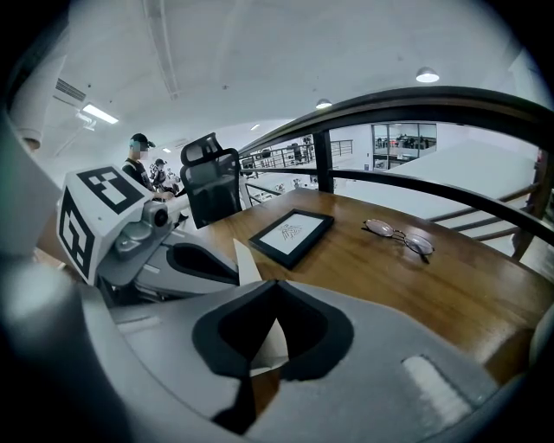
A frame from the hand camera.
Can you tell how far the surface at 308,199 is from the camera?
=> about 41.3 centimetres
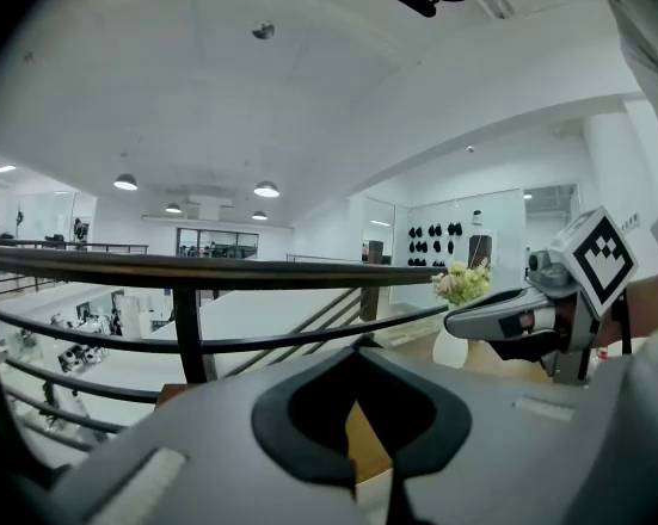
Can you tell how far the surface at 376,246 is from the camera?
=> about 237.8 centimetres
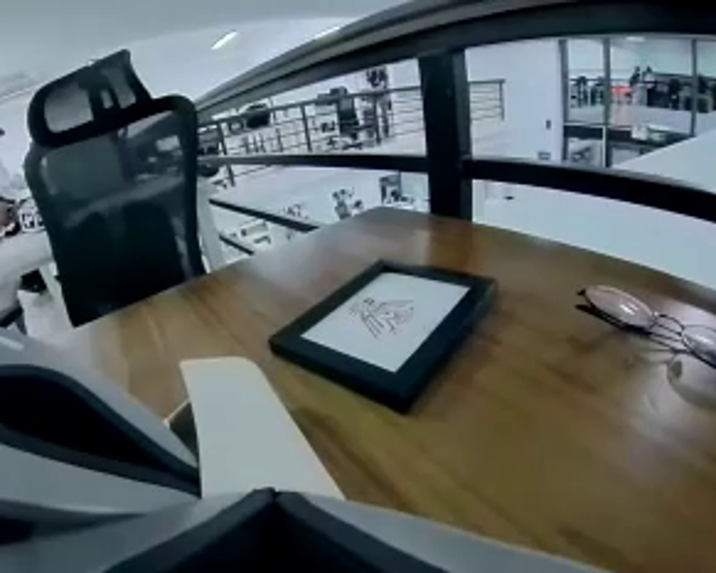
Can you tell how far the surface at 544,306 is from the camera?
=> about 28.6 centimetres
